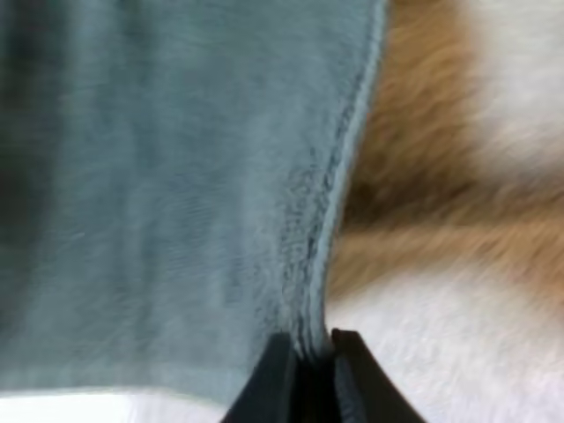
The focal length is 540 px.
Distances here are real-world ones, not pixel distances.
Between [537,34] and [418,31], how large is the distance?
0.037 m

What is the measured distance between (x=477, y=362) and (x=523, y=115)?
0.094m

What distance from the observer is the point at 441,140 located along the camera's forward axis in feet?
0.615

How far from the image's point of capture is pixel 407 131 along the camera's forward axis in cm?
19.2

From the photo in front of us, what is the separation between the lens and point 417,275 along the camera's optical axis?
0.676 feet

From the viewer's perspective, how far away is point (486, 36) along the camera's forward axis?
0.559 feet

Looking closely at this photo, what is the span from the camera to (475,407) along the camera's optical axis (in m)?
0.211

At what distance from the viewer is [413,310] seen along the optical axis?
0.693ft

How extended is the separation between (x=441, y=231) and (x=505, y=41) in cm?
6.7

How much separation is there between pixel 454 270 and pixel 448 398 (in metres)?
0.055

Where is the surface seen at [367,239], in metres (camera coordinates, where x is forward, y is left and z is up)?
(0.212, -0.031, -0.008)

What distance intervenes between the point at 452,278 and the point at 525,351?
0.118 ft

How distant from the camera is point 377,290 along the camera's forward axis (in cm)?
21.6

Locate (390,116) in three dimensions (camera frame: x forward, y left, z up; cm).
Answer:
(19.3, -3.7, 3.7)

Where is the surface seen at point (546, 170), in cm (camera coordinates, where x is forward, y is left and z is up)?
(17.5, -8.3, 1.6)

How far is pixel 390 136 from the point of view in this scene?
195 mm

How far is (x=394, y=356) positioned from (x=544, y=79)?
0.119 meters

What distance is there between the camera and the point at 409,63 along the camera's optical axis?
0.185 metres
